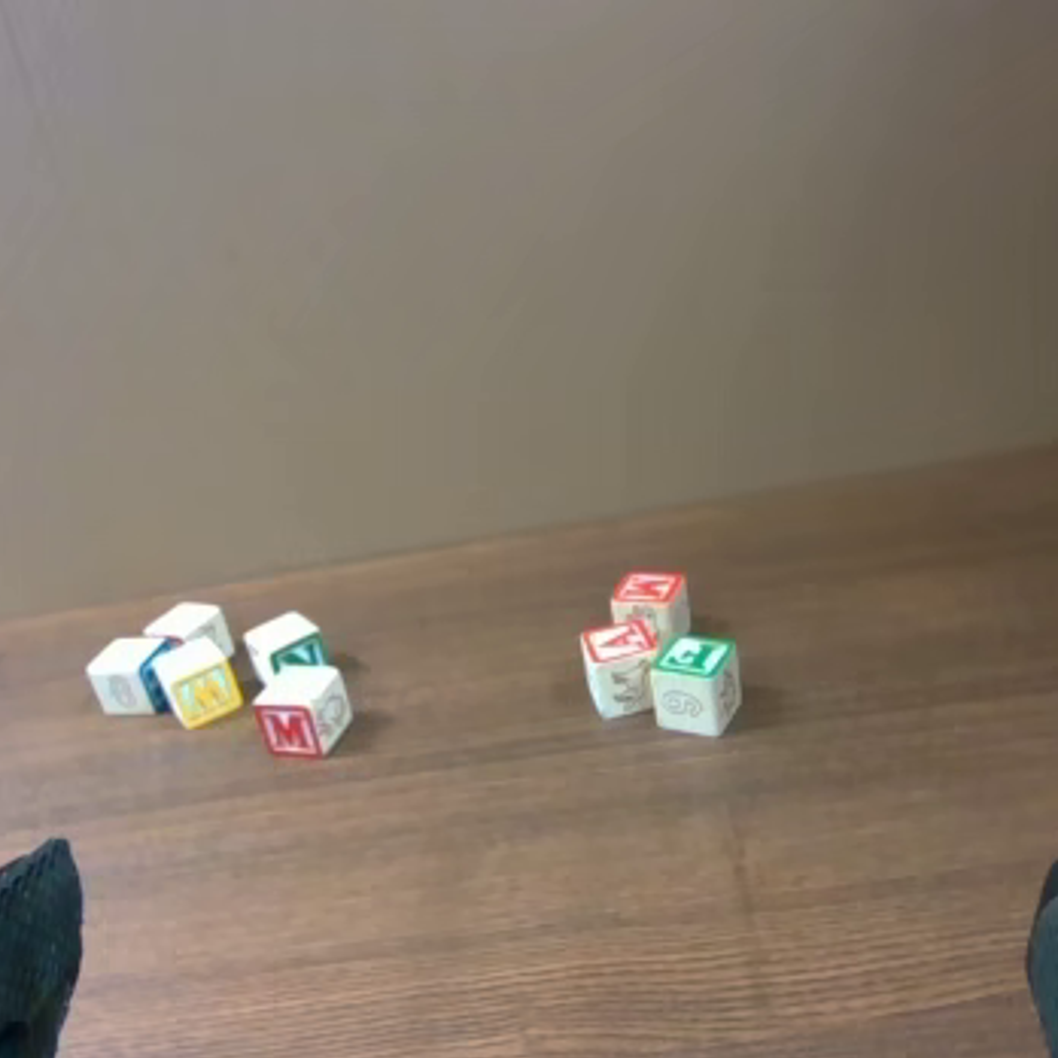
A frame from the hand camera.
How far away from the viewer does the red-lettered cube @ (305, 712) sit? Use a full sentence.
The red-lettered cube @ (305, 712) is at a depth of 17.4 in.
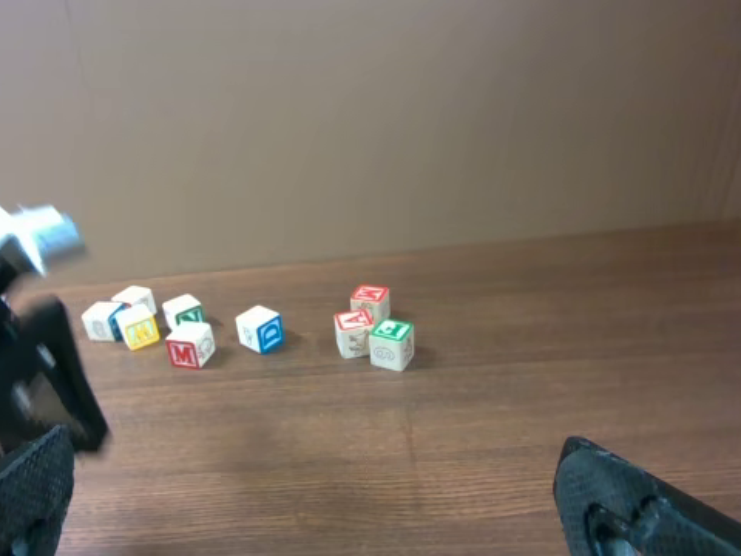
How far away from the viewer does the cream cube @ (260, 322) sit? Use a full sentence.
The cream cube @ (260, 322) is at a depth of 18.0 in.
